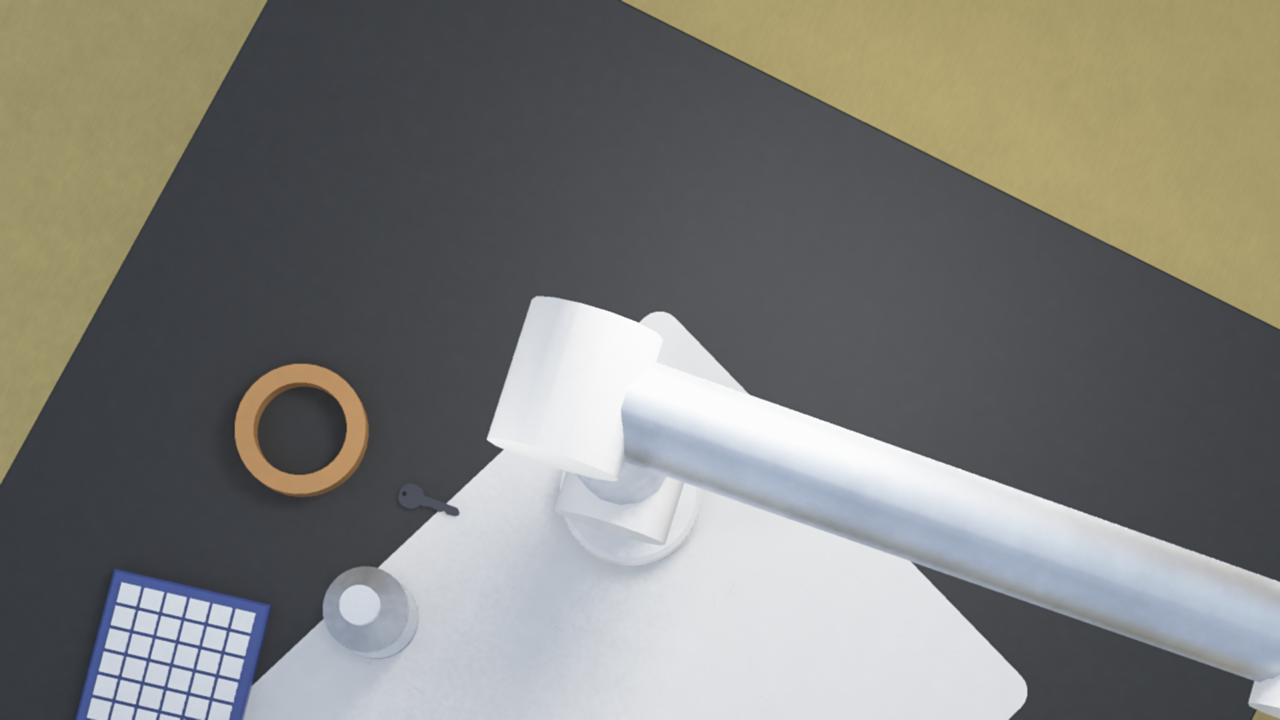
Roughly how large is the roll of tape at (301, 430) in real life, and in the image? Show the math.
Physical size ≈ 10.9 cm
Endpoints: (254, 383), (348, 477)
Apparent size = √((348 − 254)² + (477 − 383)²) = 133 px
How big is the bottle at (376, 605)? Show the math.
Physical size ≈ 6.4 cm
Endpoints: (345, 646), (396, 579)
Apparent size = √((396 − 345)² + (646 − 579)²) = 84 px
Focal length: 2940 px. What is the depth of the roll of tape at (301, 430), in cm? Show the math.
Distance from the camera = focal length × physical size ÷ apparent size = 2940 × 10.9 ÷ 133 = 240.9 cm
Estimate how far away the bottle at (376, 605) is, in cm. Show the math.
Distance from the camera = focal length × physical size ÷ apparent size = 2940 × 6.4 ÷ 84 = 224.0 cm
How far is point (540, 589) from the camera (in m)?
2.382
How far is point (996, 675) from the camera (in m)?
2.368
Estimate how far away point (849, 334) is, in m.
2.412
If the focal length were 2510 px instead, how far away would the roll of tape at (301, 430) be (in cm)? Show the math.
Distance from the camera = focal length × physical size ÷ apparent size = 2510 × 10.9 ÷ 133 = 205.7 cm
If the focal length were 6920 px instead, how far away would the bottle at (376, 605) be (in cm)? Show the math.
Distance from the camera = focal length × physical size ÷ apparent size = 6920 × 6.4 ÷ 84 = 527.2 cm
